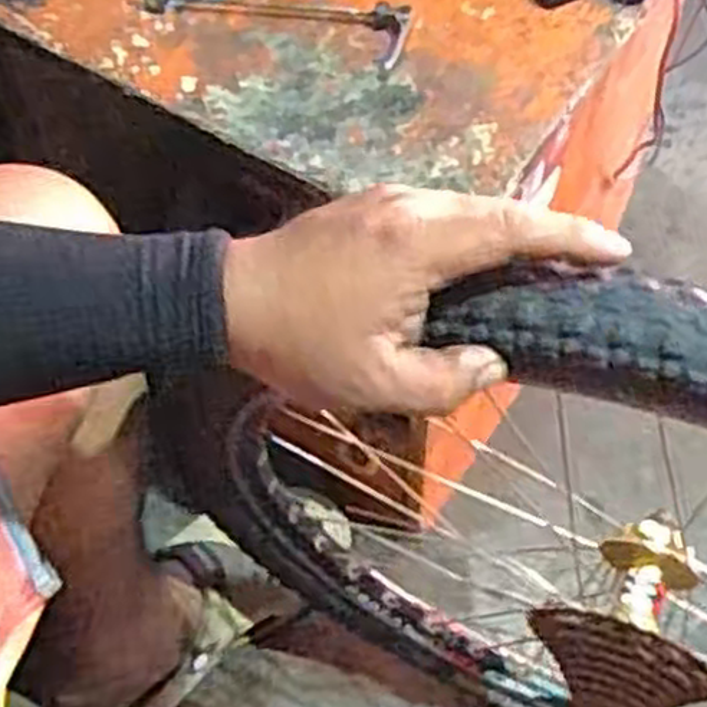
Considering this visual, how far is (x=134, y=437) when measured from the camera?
0.72m

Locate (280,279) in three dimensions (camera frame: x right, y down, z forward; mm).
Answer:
(-29, -31, 431)

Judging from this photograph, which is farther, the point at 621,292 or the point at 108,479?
the point at 108,479

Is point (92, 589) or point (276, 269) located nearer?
point (276, 269)

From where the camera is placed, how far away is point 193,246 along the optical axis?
0.47 meters

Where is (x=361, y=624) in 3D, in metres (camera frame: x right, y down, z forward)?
(0.009, 0.225, 0.920)

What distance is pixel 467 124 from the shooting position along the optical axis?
699 mm

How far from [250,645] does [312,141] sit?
0.50m

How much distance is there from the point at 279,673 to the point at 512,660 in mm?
215

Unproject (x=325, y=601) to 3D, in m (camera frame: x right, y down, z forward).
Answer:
(-0.020, 0.202, 0.906)

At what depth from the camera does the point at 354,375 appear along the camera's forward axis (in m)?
0.43

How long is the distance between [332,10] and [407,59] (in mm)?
72

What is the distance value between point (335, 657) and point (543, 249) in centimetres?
68.5

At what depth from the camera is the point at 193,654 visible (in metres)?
0.94

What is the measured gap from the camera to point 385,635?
36.44 inches

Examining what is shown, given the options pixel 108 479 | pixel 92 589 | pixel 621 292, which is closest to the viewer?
pixel 621 292

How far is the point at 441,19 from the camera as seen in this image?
774mm

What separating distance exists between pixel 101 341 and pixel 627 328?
228 millimetres

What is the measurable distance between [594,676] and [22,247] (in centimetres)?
42.0

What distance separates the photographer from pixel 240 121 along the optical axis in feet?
2.34

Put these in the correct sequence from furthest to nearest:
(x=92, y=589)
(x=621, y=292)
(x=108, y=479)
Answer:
(x=92, y=589)
(x=108, y=479)
(x=621, y=292)

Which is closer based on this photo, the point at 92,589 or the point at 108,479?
the point at 108,479

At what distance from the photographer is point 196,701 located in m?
0.97
